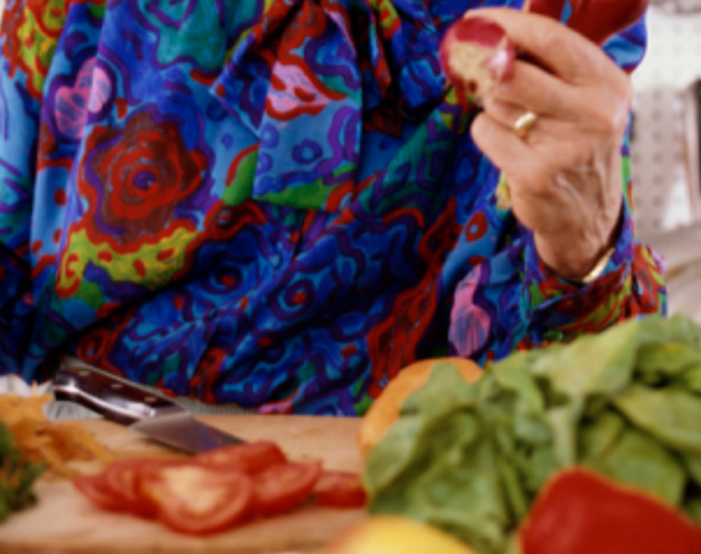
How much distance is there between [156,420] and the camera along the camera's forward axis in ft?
2.92

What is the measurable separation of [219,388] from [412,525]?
2.30 ft

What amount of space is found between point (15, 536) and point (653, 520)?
33 centimetres

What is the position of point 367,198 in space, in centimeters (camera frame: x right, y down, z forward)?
(2, -8, 119)

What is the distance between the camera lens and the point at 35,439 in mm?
814

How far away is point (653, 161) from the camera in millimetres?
2428

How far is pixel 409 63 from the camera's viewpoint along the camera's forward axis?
120cm

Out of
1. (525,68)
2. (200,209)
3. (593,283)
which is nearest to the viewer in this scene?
(525,68)

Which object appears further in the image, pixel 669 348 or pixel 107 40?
pixel 107 40

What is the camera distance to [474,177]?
4.01 ft

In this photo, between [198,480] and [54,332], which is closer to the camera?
[198,480]

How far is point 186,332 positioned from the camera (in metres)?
1.18

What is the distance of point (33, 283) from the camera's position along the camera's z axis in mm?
1248

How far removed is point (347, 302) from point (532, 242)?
272 millimetres

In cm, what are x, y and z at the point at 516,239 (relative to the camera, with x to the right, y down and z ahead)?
(16, -4, 116)

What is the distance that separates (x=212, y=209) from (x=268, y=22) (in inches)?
8.0

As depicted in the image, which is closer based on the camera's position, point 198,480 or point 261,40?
point 198,480

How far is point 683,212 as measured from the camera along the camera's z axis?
2470 millimetres

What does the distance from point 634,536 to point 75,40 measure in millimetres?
924

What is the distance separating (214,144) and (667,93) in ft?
4.86

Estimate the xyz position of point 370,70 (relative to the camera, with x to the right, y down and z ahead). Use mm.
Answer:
(20, -214, 1209)

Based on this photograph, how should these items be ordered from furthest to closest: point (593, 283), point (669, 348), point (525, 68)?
point (593, 283) > point (525, 68) > point (669, 348)

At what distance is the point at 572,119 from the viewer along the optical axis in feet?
2.60
